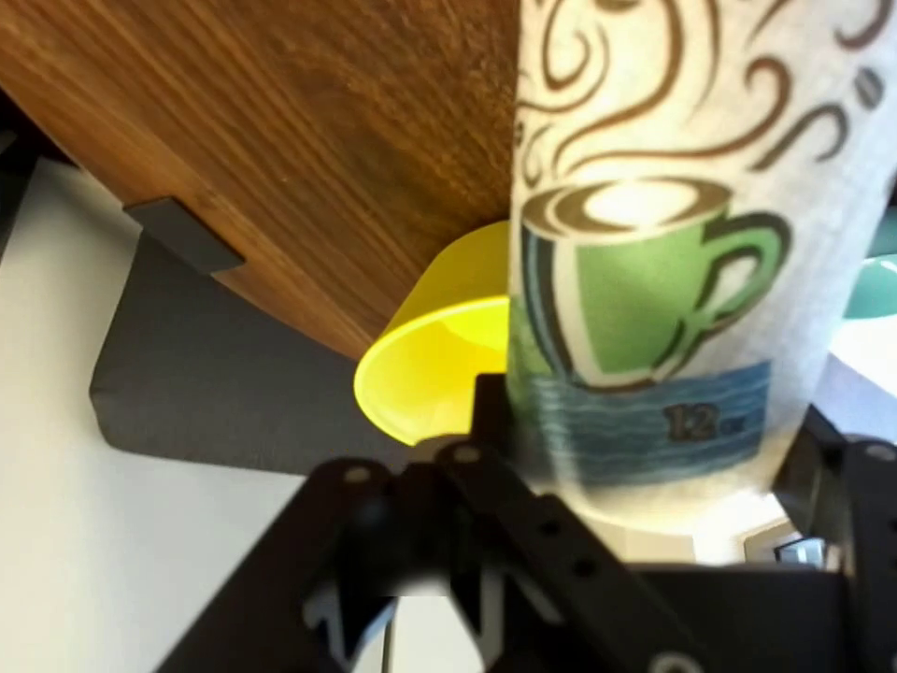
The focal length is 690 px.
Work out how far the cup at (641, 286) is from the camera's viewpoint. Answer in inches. About 4.4 in
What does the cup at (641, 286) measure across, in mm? About 43 mm
